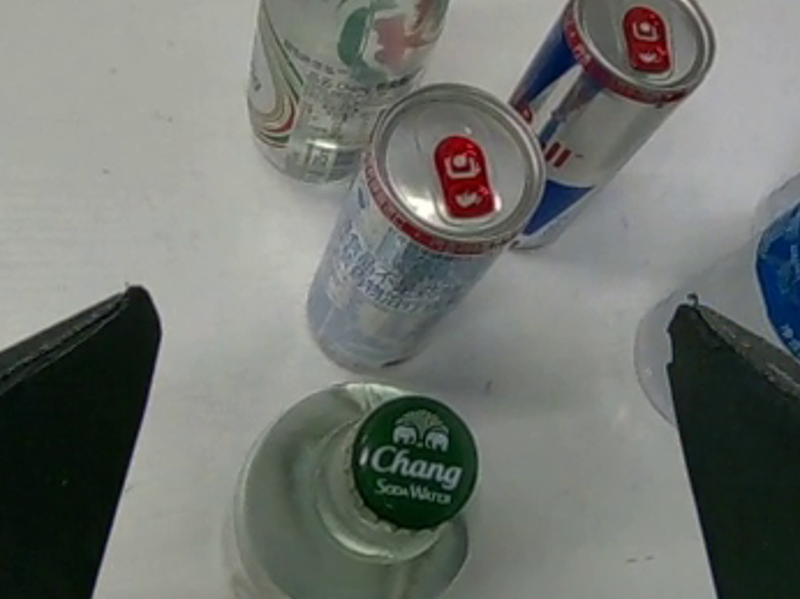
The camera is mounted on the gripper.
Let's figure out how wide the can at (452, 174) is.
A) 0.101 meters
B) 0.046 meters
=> B
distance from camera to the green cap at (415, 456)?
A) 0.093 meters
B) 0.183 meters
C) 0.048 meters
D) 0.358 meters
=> B
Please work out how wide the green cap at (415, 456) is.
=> 0.026 meters
